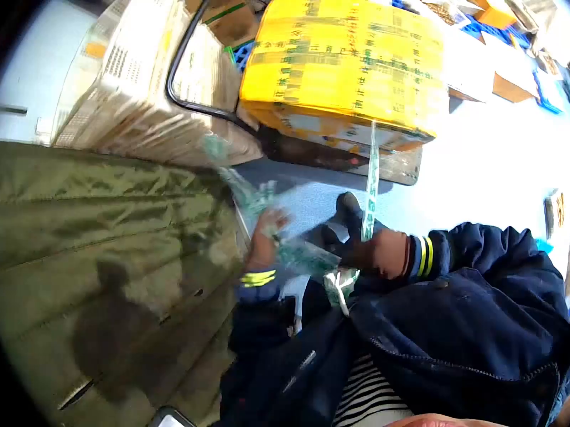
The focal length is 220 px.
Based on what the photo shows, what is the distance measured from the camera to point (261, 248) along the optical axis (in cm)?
44.8

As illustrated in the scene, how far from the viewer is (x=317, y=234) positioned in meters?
1.313

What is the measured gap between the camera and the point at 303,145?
3.835 ft

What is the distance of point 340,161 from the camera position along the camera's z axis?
117.4 cm

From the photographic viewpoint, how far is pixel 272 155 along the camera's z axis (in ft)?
3.954

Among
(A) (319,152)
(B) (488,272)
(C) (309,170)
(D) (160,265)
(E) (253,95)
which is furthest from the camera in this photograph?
(C) (309,170)

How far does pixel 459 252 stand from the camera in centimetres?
24.6

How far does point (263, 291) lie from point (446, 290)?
0.317 meters

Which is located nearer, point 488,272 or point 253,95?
point 488,272

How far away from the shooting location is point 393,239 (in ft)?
0.999

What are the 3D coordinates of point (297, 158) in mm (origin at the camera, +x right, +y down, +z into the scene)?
(69, -316, 1225)

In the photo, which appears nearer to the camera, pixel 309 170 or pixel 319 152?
pixel 319 152

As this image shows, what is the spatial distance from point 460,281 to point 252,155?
3.479ft

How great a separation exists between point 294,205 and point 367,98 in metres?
0.935

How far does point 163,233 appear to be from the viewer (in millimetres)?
771

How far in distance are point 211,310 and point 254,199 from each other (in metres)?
0.590

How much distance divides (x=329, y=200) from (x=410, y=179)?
49.6cm

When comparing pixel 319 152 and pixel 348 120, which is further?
pixel 319 152

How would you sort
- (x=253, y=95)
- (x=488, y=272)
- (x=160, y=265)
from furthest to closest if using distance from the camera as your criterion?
(x=160, y=265)
(x=253, y=95)
(x=488, y=272)

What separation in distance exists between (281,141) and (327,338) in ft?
3.567

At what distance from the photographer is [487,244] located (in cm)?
23.0

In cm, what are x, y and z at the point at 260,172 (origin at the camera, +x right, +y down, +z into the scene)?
(-14.8, -24.4, 129.4)

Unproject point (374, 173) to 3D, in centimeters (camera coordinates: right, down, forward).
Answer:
(19.2, -8.8, 44.0)
